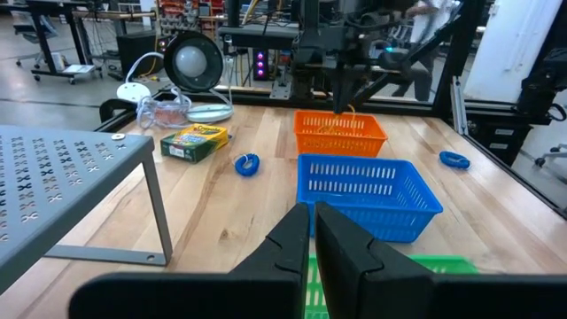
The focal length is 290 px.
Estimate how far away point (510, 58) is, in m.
3.503
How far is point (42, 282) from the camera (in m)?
0.259
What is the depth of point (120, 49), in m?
3.436
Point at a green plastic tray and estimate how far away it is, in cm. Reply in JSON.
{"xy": [441, 264], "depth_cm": 23.4}
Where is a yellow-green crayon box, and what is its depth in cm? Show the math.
Position in the image: (193, 143)
Opposite edges: (168, 155), (225, 129)
Size in pixels = √((225 - 168)² + (155 - 129)²) = 63 px
Actual size ≈ 10.8 cm
Depth = focal length × actual size / size in pixels = 290 × 10.8 / 63 = 49.7 cm
